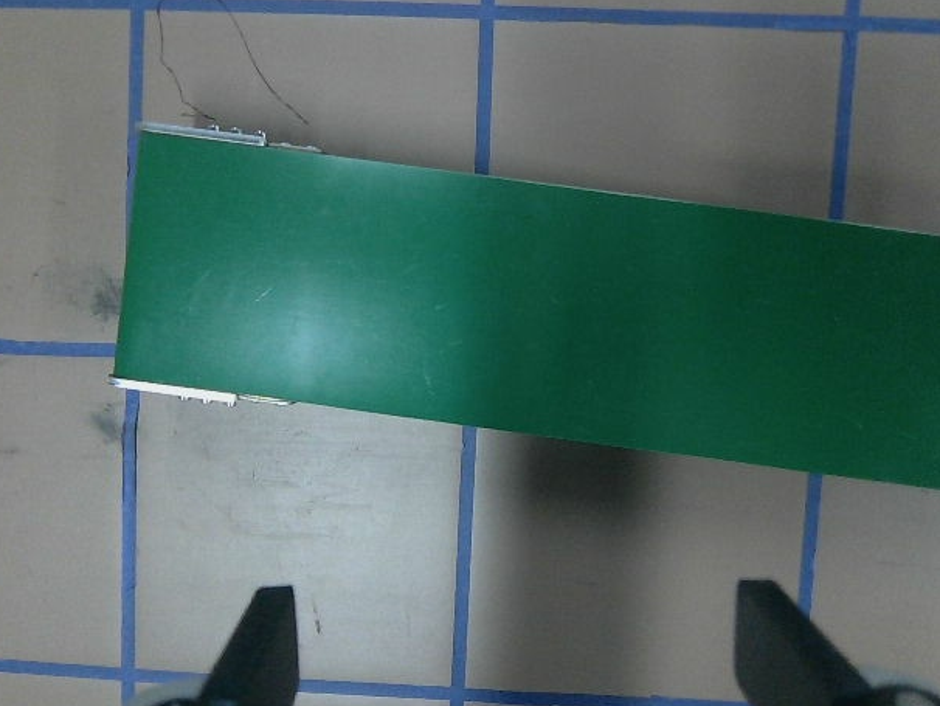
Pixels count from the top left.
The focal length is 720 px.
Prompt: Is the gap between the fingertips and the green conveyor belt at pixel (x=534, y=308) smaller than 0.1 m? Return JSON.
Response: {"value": false}

